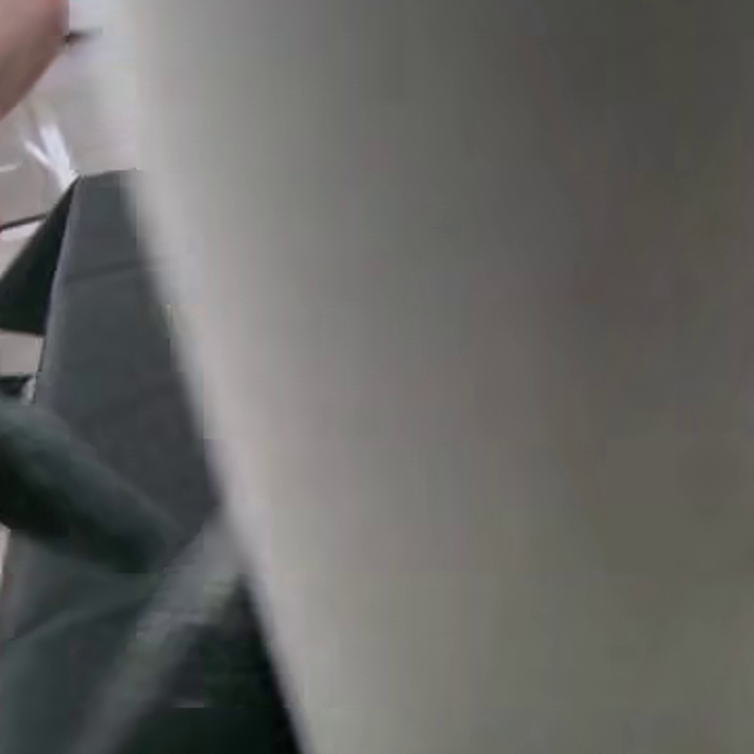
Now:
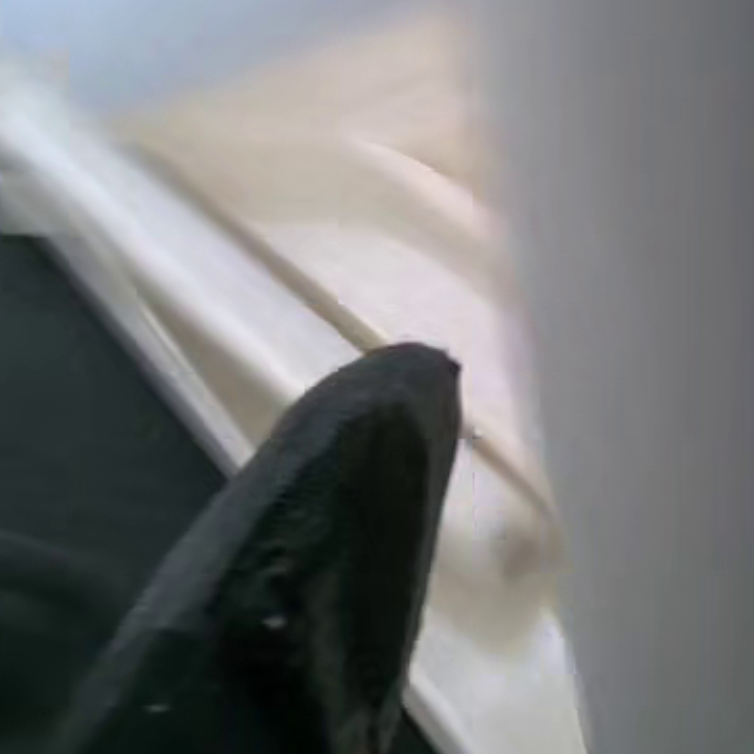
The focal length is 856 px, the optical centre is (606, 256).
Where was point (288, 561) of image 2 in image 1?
on the gripper
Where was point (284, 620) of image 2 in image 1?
on the gripper
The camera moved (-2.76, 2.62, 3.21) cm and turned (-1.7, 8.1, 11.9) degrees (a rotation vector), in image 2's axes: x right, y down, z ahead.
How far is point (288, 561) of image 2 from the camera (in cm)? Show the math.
Same point in image 1: it moves with the camera, so can't triangulate
Estimated depth ≈ 6.6 cm
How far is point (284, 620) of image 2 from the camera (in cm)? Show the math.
Same point in image 1: it moves with the camera, so can't triangulate
Estimated depth ≈ 6.5 cm
